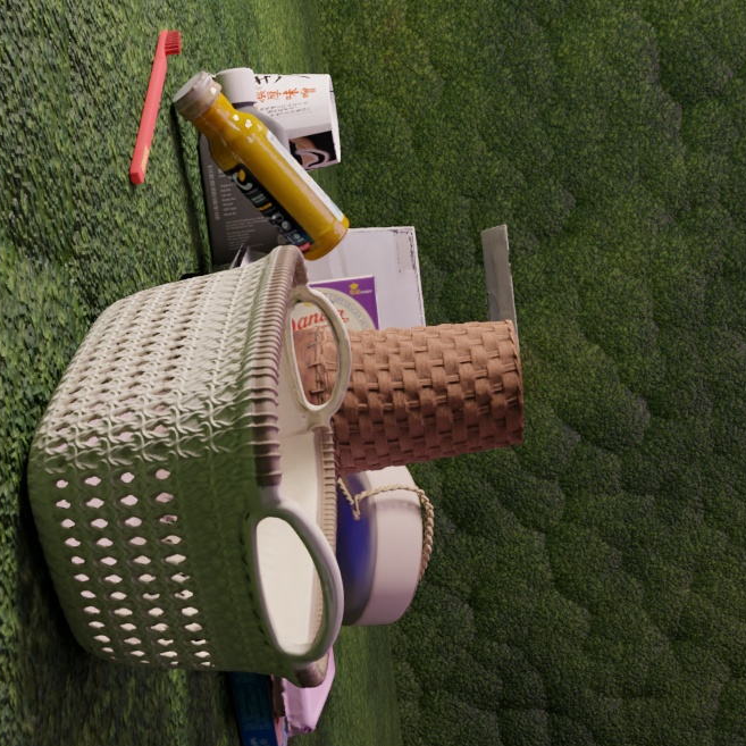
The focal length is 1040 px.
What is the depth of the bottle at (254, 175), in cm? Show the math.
Edge pixels: (198, 72), (323, 257)
True size ≈ 19.4 cm
Apparent size = √((323 − 198)² + (257 − 72)²) = 223 px
Depth = focal length × true size ÷ apparent size = 1040 × 19.4 ÷ 223 = 90.5 cm
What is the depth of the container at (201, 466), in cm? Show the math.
Edge pixels: (279, 249), (276, 676)
True size ≈ 23.1 cm
Apparent size = √((279 − 276)² + (676 − 249)²) = 427 px
Depth = focal length × true size ÷ apparent size = 1040 × 23.1 ÷ 427 = 56.3 cm
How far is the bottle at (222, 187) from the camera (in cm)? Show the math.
Edge pixels: (234, 68), (258, 245)
True size ≈ 16.8 cm
Apparent size = √((258 − 234)² + (245 − 68)²) = 179 px
Depth = focal length × true size ÷ apparent size = 1040 × 16.8 ÷ 179 = 97.6 cm
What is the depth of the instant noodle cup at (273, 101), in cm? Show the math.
Edge pixels: (217, 81), (331, 81)
True size ≈ 11.5 cm
Apparent size = 331 − 217 = 114 px
Depth = focal length × true size ÷ apparent size = 1040 × 11.5 ÷ 114 = 104.9 cm
